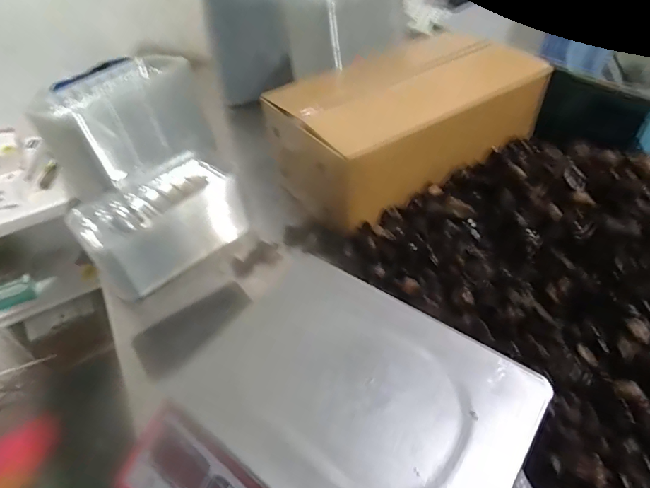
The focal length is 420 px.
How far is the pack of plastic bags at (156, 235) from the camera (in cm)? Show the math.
Edge pixels: (93, 263), (231, 175)
Real size ~ 26.1 cm
Apparent size = sqrt((231 - 93)**2 + (263 - 175)**2) = 164 px
Distance = focal length * real size / apparent size = 420 * 26.1 / 164 = 66.8 cm
